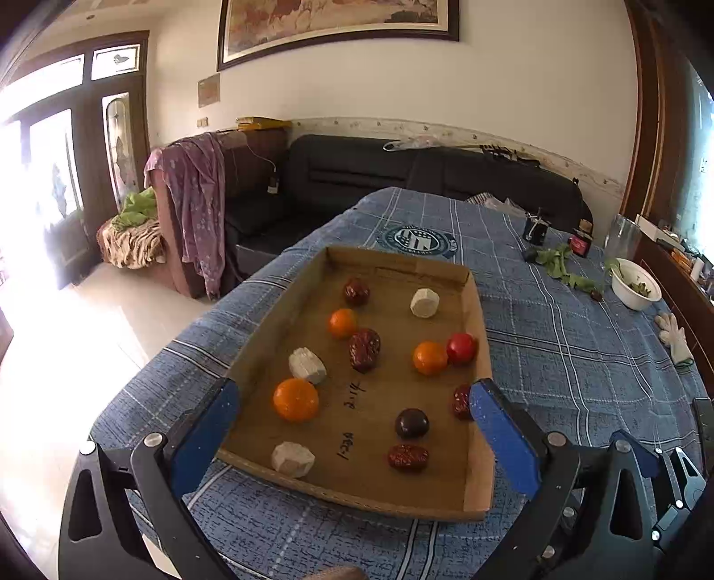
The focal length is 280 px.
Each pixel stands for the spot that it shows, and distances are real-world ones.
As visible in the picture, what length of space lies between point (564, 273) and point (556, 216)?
99.8 cm

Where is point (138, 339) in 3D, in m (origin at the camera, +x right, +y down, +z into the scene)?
(-1.226, 0.224, 1.184)

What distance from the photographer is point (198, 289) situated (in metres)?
1.458

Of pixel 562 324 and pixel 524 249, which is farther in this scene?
pixel 524 249

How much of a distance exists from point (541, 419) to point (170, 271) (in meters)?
1.786

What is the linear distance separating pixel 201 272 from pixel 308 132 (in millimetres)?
1169

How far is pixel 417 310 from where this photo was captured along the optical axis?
30.8cm

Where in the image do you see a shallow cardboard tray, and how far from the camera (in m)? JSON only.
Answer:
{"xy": [479, 312], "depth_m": 0.275}

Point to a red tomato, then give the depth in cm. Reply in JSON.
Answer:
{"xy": [461, 348], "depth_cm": 24.8}

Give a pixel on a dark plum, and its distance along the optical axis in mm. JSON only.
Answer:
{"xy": [412, 423], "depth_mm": 188}

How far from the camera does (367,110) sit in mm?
1420

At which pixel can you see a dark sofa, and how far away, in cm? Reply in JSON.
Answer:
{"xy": [402, 179], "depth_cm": 133.5}

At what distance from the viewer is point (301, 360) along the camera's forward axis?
0.737ft

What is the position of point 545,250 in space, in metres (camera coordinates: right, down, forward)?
(0.396, -0.104, 0.469)

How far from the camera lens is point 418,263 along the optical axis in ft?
1.173

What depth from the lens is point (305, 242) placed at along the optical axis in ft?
1.488

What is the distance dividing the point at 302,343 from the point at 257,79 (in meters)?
2.208

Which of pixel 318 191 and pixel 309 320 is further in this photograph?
pixel 318 191

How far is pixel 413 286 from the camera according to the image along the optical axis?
1.183 ft

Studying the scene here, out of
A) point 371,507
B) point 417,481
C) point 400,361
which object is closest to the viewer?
point 371,507

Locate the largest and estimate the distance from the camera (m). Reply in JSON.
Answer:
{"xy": [296, 399], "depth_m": 0.192}

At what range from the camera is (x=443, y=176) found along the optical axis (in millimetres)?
1253
